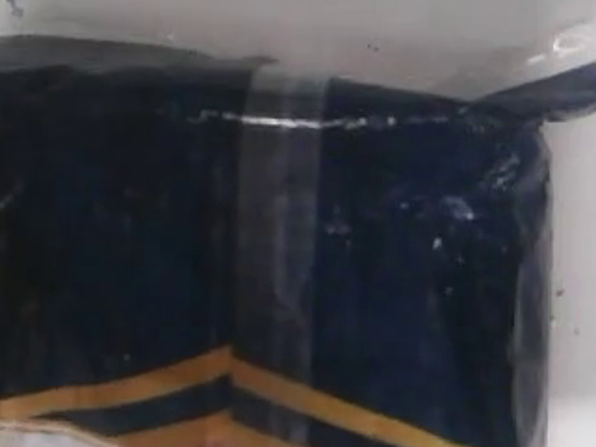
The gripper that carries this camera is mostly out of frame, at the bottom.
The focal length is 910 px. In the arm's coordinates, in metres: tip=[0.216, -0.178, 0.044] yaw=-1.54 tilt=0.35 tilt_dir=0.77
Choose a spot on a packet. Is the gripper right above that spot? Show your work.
Packet: pixel (255, 258)
Spot straight below the gripper: (347, 439)
Gap right in the picture ≈ -0.010 m
Gap up in the picture ≈ 0.025 m
Picture right, in the arm's axes = (cos(yaw), sin(yaw)) = (cos(-1.54), sin(-1.54)) = (0.031, -1.000)
Picture up, in the arm's axes = (-sin(yaw), cos(yaw)) = (1.000, 0.031)
Move = gap right × picture right + gap up × picture up = -0.010 × (0.031, -1.000) + 0.025 × (1.000, 0.031) = (0.025, 0.011) m
New position = tip + move = (0.216, -0.178) + (0.025, 0.011) = (0.241, -0.167) m
Length of the move = √(0.025² + 0.011²) = 0.027 m
Lined up (within 0.02 m)? 0.027 ≥ 0.02, so no
